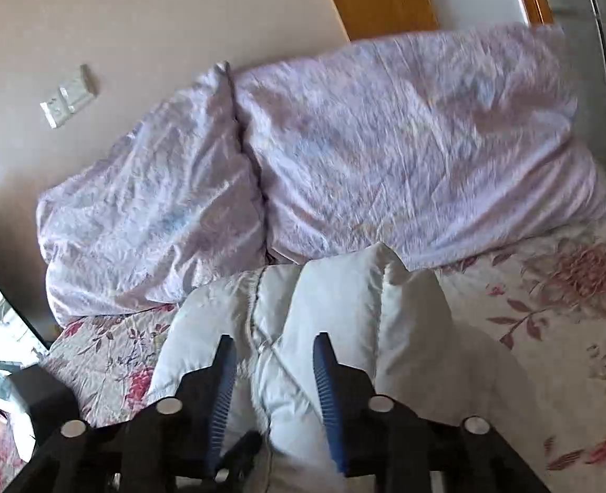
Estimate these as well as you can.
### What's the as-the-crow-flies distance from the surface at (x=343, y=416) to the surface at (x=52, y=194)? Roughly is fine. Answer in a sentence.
From the surface at (x=343, y=416) to the surface at (x=52, y=194) it is 0.84 m.

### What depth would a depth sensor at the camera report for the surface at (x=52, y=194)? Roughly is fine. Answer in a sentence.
The surface at (x=52, y=194) sits 0.62 m from the camera.

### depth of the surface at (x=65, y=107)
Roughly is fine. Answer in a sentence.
The range from the camera to the surface at (x=65, y=107) is 0.56 m.

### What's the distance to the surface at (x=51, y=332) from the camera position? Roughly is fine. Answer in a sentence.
The distance from the camera to the surface at (x=51, y=332) comes out to 0.93 m.

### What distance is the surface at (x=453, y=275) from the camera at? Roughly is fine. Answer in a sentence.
Looking through the camera, the surface at (x=453, y=275) is about 0.39 m away.

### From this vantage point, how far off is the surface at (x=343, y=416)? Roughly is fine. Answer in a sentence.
Relative to the camera, the surface at (x=343, y=416) sits at a depth of 0.08 m.

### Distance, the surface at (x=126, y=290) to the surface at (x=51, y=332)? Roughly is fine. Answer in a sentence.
The surface at (x=51, y=332) lies at a distance from the surface at (x=126, y=290) of about 0.78 m.

